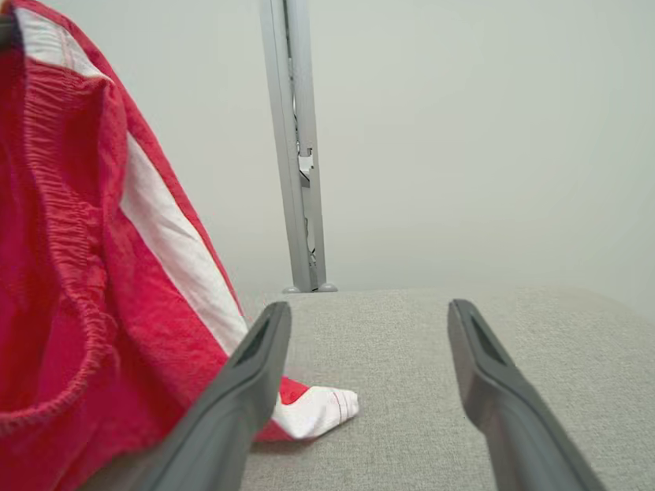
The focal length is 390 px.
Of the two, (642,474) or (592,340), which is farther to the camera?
(592,340)

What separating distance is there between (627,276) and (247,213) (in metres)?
0.742

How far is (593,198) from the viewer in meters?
0.662

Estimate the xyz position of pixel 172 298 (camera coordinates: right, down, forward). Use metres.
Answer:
(-0.082, 0.028, 0.215)

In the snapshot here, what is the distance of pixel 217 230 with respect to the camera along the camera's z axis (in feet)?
2.364

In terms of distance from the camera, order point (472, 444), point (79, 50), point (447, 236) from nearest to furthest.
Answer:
point (79, 50) → point (472, 444) → point (447, 236)

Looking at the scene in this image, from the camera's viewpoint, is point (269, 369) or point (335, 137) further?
point (335, 137)

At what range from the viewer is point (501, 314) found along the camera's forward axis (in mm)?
393

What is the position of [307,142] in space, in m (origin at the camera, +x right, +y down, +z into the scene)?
(-0.035, -0.174, 0.661)

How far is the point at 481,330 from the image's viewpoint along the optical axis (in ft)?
0.293

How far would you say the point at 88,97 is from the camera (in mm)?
190

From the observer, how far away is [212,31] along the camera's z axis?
1.962 ft

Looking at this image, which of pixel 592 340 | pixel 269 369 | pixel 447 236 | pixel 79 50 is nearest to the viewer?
pixel 269 369

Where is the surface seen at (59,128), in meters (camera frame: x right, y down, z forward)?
(-0.122, -0.054, 0.186)

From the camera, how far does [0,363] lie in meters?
0.186

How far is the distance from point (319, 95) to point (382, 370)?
470 millimetres

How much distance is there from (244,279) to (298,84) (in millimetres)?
363

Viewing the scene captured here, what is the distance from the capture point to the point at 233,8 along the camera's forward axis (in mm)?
583

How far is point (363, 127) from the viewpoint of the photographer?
2.115ft

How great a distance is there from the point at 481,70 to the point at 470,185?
0.613 ft

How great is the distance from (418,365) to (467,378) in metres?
0.248

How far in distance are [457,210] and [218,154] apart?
42.6 centimetres

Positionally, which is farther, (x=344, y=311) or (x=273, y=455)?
(x=344, y=311)
